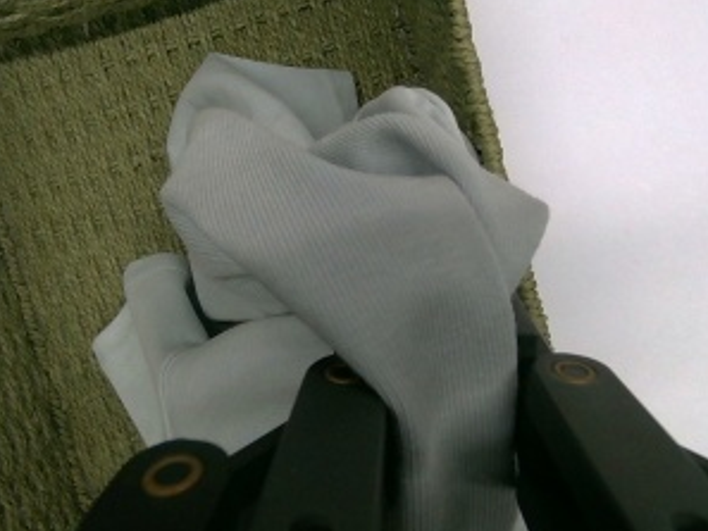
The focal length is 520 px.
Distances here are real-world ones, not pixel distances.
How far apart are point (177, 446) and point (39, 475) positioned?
27.0 centimetres

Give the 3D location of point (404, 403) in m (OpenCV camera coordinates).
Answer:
(0.007, 0.020, 0.074)

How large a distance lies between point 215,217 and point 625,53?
0.942ft

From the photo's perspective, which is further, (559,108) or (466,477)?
(559,108)

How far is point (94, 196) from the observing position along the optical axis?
0.29 meters

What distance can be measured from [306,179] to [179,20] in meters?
0.25

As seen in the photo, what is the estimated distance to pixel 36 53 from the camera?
28.8cm

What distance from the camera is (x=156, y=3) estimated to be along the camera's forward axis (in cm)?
28.0

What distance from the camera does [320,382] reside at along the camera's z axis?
0.07m

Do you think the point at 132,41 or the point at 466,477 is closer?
the point at 466,477

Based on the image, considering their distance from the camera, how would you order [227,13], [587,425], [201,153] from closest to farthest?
[587,425] < [201,153] < [227,13]

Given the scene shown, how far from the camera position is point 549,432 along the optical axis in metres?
0.07

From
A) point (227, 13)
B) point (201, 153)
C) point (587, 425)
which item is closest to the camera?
point (587, 425)

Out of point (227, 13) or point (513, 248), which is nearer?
point (513, 248)

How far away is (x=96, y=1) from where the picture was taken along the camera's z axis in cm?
26.7

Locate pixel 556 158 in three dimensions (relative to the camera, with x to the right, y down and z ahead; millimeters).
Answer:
(115, -61, 288)

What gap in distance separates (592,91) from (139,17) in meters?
0.25

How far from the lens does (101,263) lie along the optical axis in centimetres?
29.6

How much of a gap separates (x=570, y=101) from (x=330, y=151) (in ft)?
0.79

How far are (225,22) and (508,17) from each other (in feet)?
0.52

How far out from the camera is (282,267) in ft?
0.26

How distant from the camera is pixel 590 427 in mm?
62

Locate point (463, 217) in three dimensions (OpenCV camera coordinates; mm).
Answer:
(17, -8, 81)
